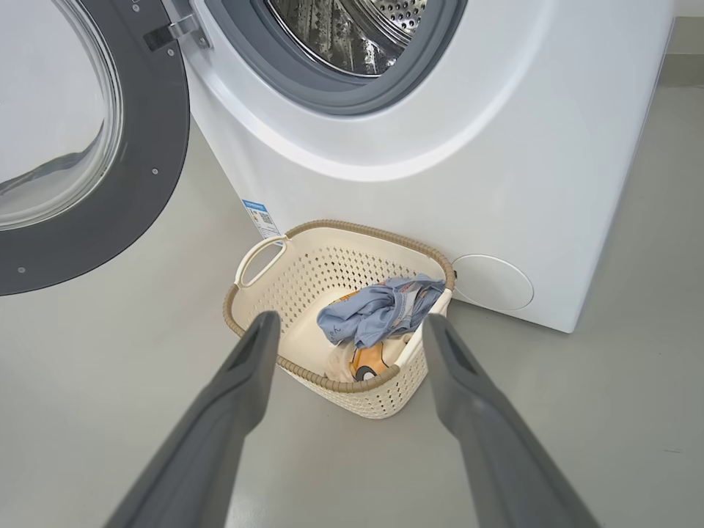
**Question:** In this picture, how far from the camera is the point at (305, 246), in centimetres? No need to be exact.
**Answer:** 57 centimetres

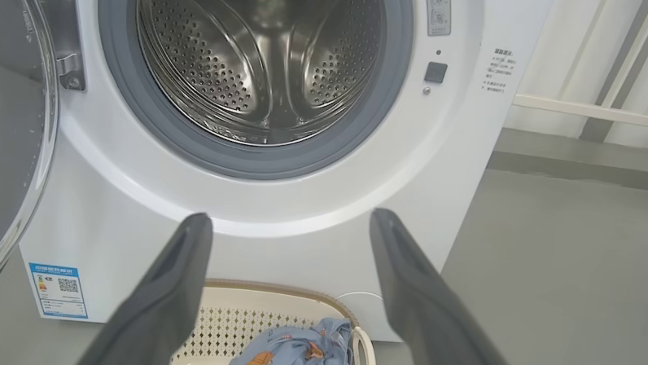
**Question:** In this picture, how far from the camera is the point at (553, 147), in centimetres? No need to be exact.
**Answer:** 135 centimetres

